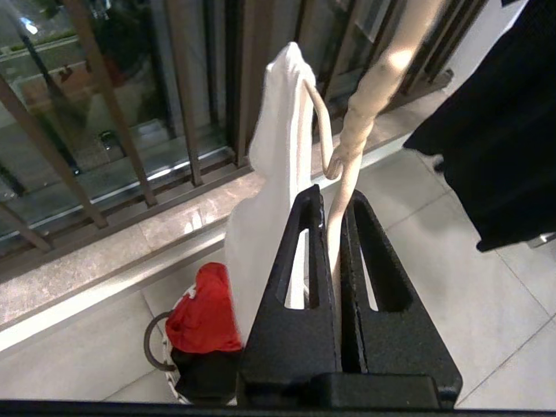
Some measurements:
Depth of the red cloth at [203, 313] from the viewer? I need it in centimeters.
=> 85.8
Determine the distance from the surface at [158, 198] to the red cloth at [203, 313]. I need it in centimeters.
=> 34.0
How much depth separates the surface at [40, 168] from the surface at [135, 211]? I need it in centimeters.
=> 23.5
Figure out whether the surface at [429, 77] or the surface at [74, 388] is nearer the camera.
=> surface at [74, 388]
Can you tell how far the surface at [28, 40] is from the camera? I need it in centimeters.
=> 55.0
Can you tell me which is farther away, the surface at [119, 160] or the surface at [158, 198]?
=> surface at [158, 198]
